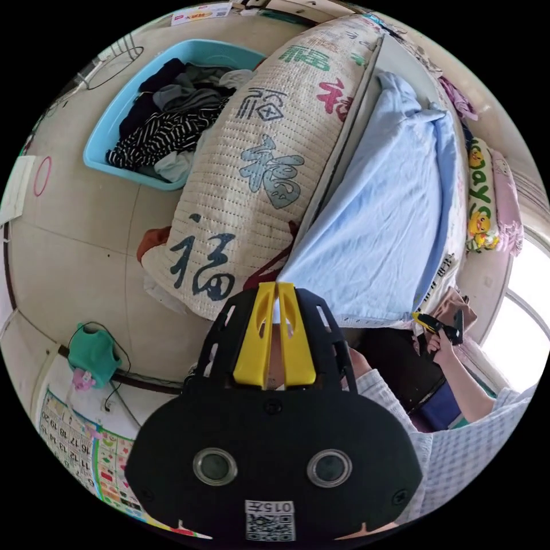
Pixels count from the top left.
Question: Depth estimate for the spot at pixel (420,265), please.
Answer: Looks like 41 cm.

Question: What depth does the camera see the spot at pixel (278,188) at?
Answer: That's 20 cm.

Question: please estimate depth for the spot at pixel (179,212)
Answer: 20 cm or so.

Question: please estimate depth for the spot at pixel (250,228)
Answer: 20 cm.

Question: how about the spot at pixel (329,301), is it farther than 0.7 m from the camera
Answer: No.

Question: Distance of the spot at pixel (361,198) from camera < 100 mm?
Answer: No.

